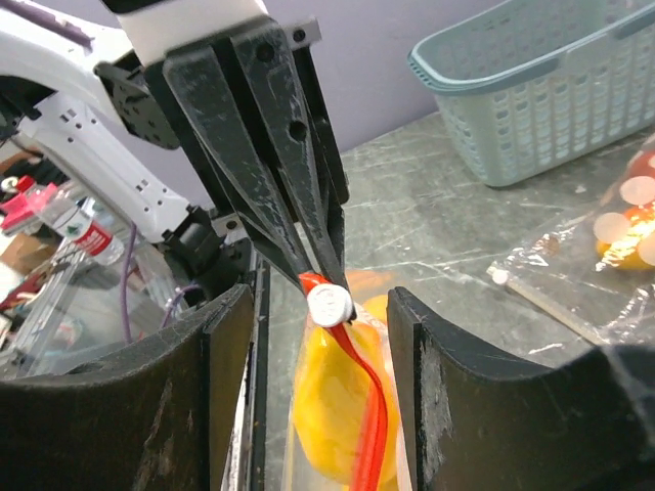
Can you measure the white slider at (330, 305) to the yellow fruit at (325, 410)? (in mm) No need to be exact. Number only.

67

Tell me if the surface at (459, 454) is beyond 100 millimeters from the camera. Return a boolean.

false

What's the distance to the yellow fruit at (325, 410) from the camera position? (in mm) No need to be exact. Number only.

188

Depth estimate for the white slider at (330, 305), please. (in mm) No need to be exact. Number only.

150

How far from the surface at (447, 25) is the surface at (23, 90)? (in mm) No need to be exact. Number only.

619

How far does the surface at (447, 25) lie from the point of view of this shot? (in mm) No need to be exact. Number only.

681

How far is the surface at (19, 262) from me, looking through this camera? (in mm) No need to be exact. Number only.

2697

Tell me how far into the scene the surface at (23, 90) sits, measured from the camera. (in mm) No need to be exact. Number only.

402

